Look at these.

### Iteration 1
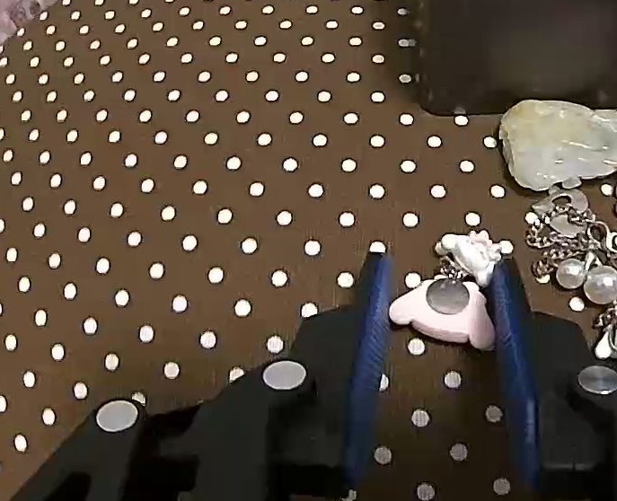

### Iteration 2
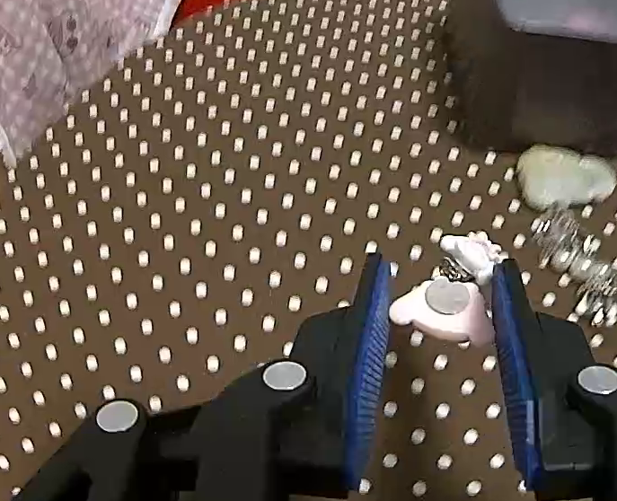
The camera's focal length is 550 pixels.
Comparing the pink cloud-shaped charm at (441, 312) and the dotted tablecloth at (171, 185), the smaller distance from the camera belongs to the pink cloud-shaped charm.
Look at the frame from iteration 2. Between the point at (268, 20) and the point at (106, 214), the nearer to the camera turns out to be the point at (106, 214).
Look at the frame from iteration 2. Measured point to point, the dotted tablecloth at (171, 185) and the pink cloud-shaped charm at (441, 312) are 135 millimeters apart.
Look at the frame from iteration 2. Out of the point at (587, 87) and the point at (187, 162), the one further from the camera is the point at (187, 162).
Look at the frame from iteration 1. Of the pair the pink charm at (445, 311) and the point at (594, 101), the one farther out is the point at (594, 101).
